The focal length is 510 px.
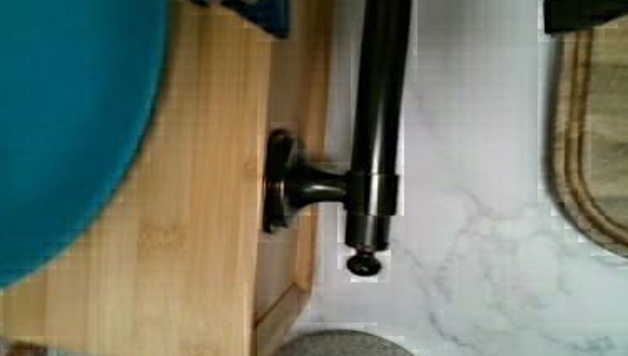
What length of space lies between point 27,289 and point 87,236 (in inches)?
1.58

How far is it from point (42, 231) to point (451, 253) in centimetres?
22.6

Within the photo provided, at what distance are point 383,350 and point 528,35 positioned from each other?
206mm

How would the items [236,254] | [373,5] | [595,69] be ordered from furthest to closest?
[595,69] → [373,5] → [236,254]

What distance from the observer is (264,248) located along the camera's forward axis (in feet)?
0.795

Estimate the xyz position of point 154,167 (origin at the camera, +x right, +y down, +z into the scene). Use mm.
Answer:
(-66, -4, 214)

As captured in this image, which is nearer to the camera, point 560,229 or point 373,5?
point 373,5

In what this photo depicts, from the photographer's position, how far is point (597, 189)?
0.935ft

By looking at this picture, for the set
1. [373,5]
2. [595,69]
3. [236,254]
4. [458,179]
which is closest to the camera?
[236,254]

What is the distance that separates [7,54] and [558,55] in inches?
11.16

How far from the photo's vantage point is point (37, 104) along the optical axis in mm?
224

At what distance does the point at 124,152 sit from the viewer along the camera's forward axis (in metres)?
0.196

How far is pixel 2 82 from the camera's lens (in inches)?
8.93

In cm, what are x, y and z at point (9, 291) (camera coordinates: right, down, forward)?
(-13.8, 5.1, 23.4)

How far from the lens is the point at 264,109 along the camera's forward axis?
20.3 cm

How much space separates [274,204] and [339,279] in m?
0.125

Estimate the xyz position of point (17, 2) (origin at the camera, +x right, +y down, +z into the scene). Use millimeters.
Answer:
(-130, -77, 224)

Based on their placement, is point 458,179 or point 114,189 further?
point 458,179

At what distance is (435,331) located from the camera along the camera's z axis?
1.068 feet

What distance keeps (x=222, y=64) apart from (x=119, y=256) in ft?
0.305

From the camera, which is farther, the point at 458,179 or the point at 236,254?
the point at 458,179

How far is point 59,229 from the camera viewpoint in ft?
0.673

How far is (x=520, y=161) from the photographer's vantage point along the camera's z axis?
30.6cm
